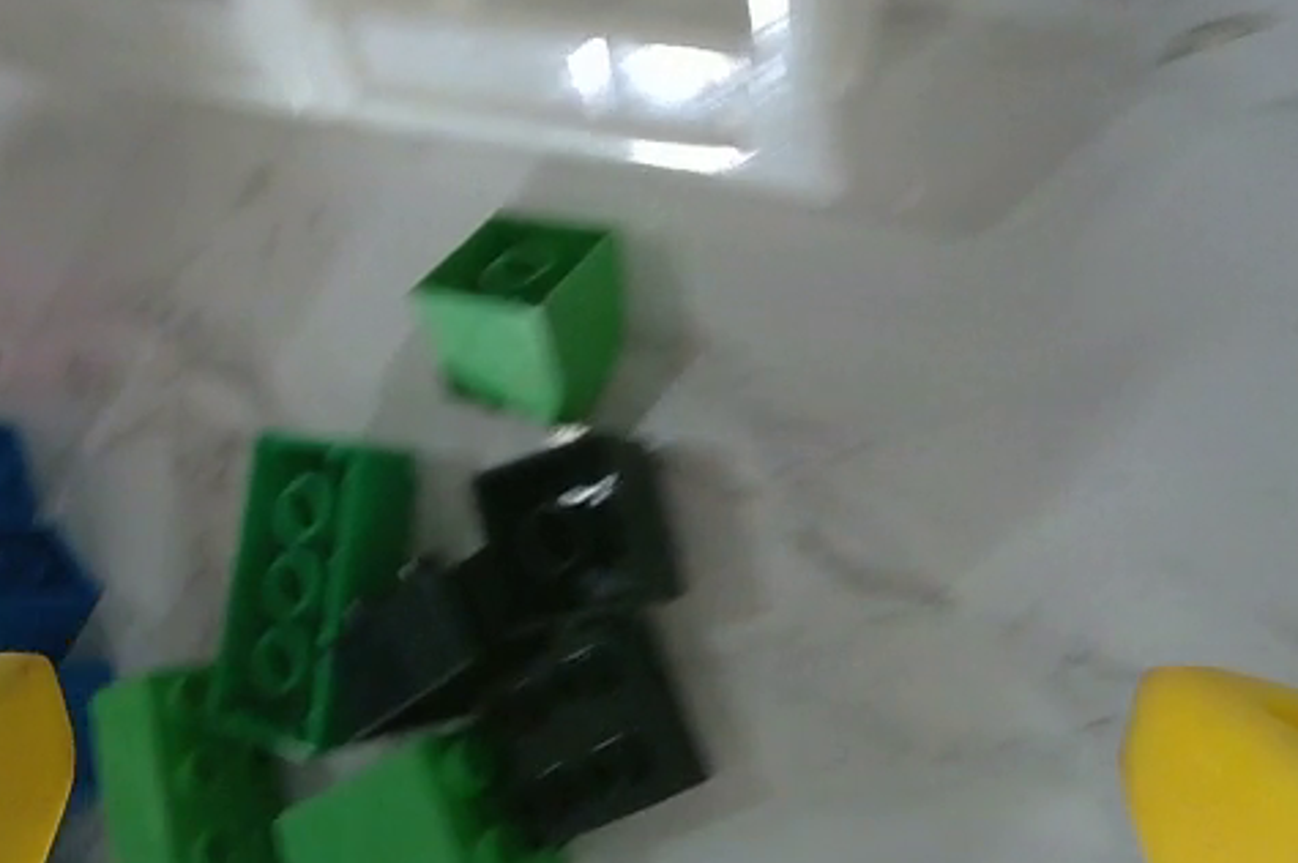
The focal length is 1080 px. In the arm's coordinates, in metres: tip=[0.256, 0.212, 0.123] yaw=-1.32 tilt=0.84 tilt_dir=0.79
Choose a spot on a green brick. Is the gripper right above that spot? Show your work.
Green brick: pixel (400, 856)
Spot straight below the gripper: (915, 657)
Gap right in the picture: about -0.085 m
Gap up in the picture: about -0.035 m
Picture right, in the arm's axes = (cos(yaw), sin(yaw)) = (cos(-1.32), sin(-1.32)) = (0.248, -0.969)
Picture up, in the arm's axes = (-sin(yaw), cos(yaw)) = (0.969, 0.248)
Move = gap right * picture right + gap up * picture up = -0.085 * (0.248, -0.969) + (-0.035) * (0.969, 0.248) = (-0.055, 0.074) m
New position = tip + move = (0.256, 0.212) + (-0.055, 0.074) = (0.201, 0.286) m
Length of the move = sqrt((-0.055)^2 + 0.074^2) = 0.092 m
Lined up (within 0.02 m)? 0.092 >= 0.02, so no
